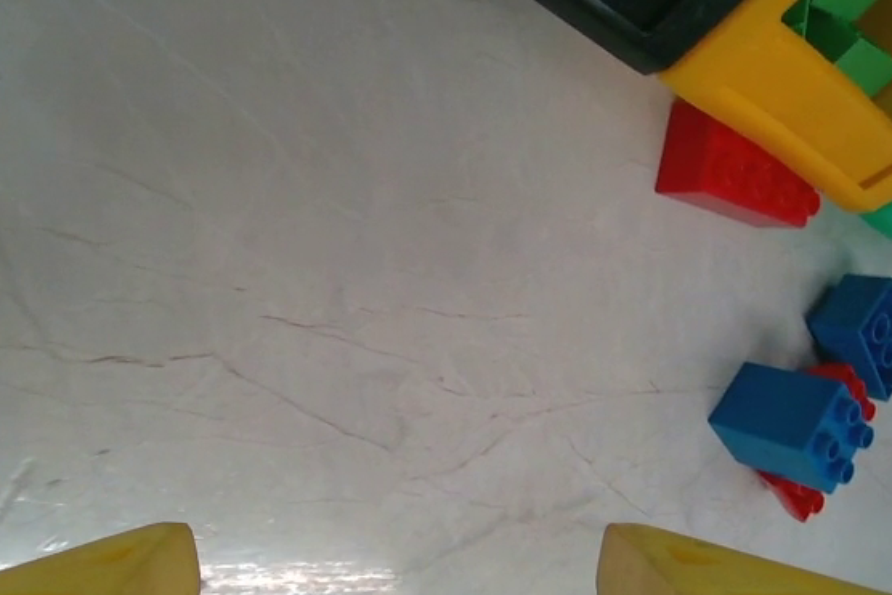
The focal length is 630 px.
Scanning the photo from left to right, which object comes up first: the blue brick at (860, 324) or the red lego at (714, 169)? the red lego
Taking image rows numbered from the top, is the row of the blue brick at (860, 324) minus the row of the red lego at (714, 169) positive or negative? positive
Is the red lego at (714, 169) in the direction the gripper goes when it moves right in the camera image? yes
